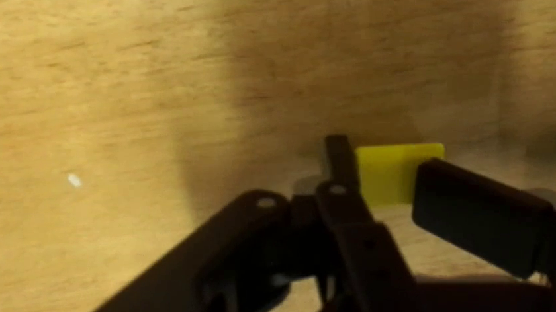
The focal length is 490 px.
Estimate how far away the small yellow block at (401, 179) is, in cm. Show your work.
Actual size ≈ 1.9 cm
Edges: (399, 145), (403, 203)
Size in pixels = √((403 - 399)² + (203 - 145)²) = 58 px
Distance from the camera = focal length · actual size / size in pixels = 490 · 1.9 / 58 = 16.1 cm
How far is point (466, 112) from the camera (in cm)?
16.2
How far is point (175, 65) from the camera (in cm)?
15.3
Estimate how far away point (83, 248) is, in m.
0.180
